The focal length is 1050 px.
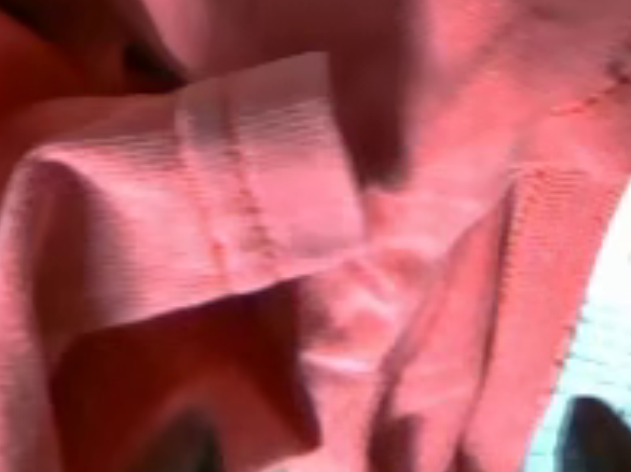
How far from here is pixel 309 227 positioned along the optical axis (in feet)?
0.414

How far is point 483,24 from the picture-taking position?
0.124 m

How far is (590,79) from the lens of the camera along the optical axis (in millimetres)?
125

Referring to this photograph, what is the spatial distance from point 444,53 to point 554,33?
1.4 cm

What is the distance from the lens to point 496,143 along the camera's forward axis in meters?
0.130

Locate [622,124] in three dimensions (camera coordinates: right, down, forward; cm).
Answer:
(4.0, -1.4, 13.3)

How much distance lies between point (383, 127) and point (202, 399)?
0.224 ft

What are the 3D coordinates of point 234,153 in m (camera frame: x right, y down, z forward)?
(-0.009, -0.010, 0.123)

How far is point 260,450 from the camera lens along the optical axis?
0.189 metres

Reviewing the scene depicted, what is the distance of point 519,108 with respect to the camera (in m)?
0.126

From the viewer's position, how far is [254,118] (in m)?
0.121

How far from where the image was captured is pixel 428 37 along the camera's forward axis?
0.129 m

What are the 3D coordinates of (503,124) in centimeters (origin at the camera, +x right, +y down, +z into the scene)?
(2.3, -1.4, 12.7)

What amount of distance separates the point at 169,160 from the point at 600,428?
61 mm

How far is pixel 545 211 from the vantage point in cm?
17.6

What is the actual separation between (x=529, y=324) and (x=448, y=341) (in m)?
0.016

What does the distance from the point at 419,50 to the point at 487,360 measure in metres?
0.085
